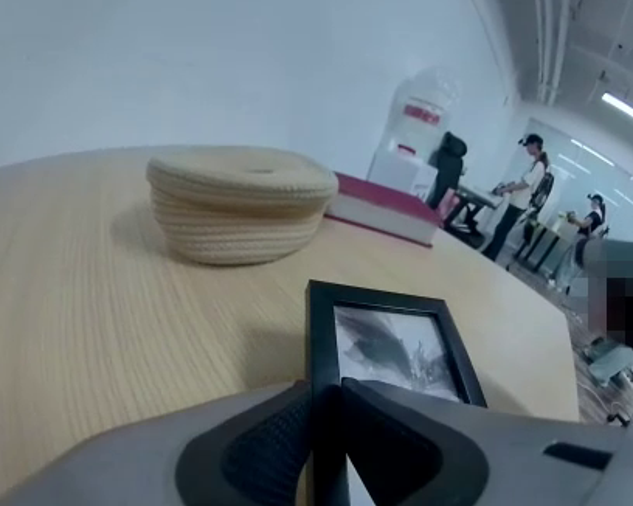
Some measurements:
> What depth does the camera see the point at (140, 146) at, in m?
approximately 0.56m
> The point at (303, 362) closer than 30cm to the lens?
yes
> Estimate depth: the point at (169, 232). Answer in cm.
approximately 21cm
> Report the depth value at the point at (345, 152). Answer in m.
approximately 1.18m
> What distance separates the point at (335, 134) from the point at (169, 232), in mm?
approximately 1045mm
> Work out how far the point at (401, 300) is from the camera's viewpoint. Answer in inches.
approximately 5in
